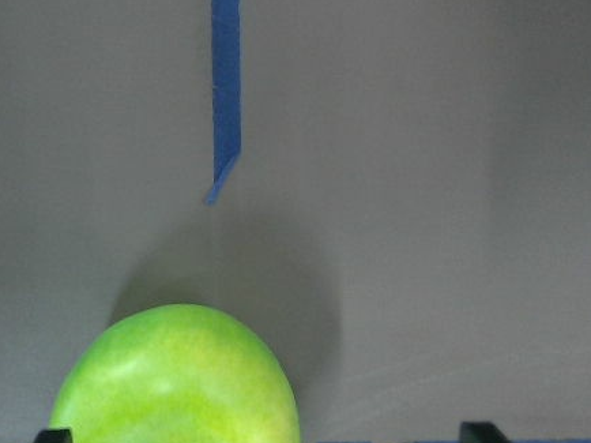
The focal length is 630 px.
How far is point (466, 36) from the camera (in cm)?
21.7
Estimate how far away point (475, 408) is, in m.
0.24
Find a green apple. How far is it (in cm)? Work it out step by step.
Pixel: (177, 408)
Endpoints: (51, 421), (297, 421)
Span in pixels = 297 - 51 = 246 px
Actual span ~ 7.5 cm
Depth = focal length * actual span / span in pixels = 630 * 7.5 / 246 = 19.2 cm
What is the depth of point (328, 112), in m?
0.22
